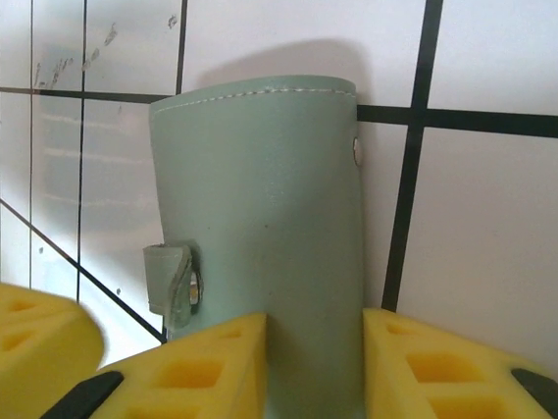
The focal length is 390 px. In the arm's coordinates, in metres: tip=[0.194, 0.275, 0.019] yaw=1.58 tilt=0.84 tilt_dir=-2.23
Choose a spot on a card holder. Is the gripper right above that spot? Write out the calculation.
Card holder: pixel (259, 233)
Spot straight below the gripper: (316, 330)
Error right in the image ~ -0.006 m
Error up in the image ~ 0.025 m
Image right, in the arm's axes = (cos(yaw), sin(yaw)) = (cos(1.58), sin(1.58)) = (-0.009, 1.000)
Image up, in the arm's axes = (-sin(yaw), cos(yaw)) = (-1.000, -0.009)
Move = error right * image right + error up * image up = -0.006 * (-0.009, 1.000) + 0.025 * (-1.000, -0.009) = (-0.025, -0.006) m
Target = tip + move = (0.194, 0.275) + (-0.025, -0.006) = (0.169, 0.269) m
Length of the move = sqrt((-0.025)**2 + (-0.006)**2) = 0.026 m
Lined up (within 0.02 m)? 0.026 >= 0.02, so no
